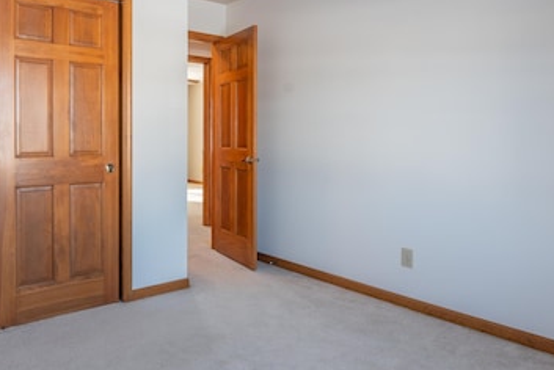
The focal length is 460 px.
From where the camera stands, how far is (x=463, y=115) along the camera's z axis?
3.15m

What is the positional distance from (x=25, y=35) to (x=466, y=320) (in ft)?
11.1

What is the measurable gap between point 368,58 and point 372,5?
15.9 inches

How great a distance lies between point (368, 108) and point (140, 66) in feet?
5.80

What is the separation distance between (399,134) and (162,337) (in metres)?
2.15

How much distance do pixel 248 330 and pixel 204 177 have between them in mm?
3702

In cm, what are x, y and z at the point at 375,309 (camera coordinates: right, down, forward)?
(66, 85, 344)

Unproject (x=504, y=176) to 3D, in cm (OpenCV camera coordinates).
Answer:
(135, -7, 301)

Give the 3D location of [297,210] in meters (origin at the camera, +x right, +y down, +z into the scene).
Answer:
(0.16, 0.22, 4.26)

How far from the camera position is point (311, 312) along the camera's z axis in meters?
3.31

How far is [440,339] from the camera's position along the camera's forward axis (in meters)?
3.00

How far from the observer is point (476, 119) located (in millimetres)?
3097

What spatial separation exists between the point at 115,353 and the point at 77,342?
0.93ft

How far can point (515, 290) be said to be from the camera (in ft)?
9.92

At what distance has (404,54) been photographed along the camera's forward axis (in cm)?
341

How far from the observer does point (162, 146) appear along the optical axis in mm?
3472

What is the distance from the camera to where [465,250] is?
10.6 feet

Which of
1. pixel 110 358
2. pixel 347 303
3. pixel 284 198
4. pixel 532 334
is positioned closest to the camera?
pixel 110 358

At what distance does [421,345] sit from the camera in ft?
9.48

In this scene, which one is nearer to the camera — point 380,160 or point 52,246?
point 52,246

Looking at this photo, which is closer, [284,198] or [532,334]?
[532,334]

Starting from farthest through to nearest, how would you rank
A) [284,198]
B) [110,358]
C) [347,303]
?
[284,198]
[347,303]
[110,358]

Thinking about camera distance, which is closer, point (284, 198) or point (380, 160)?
point (380, 160)
